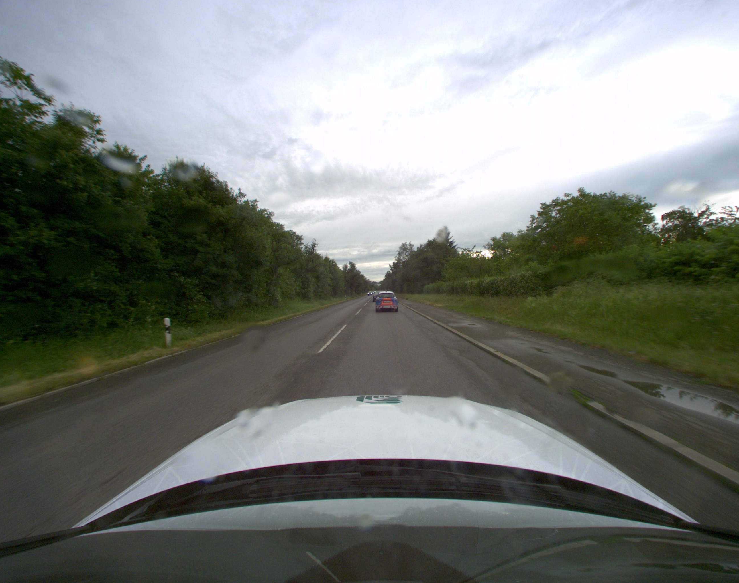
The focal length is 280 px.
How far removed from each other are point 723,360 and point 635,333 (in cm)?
240

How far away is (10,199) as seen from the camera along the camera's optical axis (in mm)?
7710

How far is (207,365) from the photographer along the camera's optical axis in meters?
6.66

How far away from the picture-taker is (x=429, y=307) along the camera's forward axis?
2265cm

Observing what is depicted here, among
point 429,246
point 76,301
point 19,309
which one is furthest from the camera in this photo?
point 429,246

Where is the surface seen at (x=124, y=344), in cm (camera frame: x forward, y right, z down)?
(968, -835, 179)

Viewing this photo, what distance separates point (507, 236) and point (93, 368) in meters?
37.4

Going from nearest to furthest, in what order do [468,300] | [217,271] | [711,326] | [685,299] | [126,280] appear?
[711,326] < [685,299] < [126,280] < [217,271] < [468,300]

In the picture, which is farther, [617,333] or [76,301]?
[76,301]

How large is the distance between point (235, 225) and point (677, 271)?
64.8 ft

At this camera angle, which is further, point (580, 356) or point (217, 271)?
point (217, 271)

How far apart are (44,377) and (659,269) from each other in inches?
779

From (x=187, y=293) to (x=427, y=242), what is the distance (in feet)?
153

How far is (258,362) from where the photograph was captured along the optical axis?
660 centimetres

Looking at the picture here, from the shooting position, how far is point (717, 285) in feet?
27.1

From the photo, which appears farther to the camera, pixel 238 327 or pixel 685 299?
pixel 238 327

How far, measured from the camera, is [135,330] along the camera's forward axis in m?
11.9

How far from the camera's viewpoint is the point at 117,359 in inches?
302

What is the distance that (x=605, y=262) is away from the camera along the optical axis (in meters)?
13.1

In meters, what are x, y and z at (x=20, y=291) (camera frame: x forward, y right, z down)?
(8.34, -10.17, -0.01)

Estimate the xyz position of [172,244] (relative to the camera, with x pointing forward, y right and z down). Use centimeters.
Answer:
(1492, -1037, -246)

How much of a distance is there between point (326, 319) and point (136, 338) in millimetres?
8688

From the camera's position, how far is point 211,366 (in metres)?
6.55
